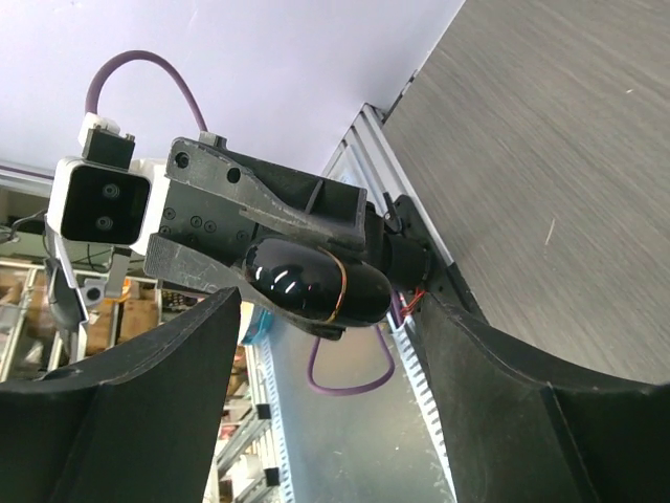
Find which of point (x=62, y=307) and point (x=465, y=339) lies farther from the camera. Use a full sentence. Ranking point (x=62, y=307) and point (x=465, y=339) by depth, the farther comes out as point (x=62, y=307).
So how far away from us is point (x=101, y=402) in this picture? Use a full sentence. The depth at point (x=101, y=402) is 0.062 m.
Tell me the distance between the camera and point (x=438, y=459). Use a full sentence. The depth at point (x=438, y=459) is 0.424 m.
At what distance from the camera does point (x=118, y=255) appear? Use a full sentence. Looking through the camera, point (x=118, y=255) is about 0.716 m away.
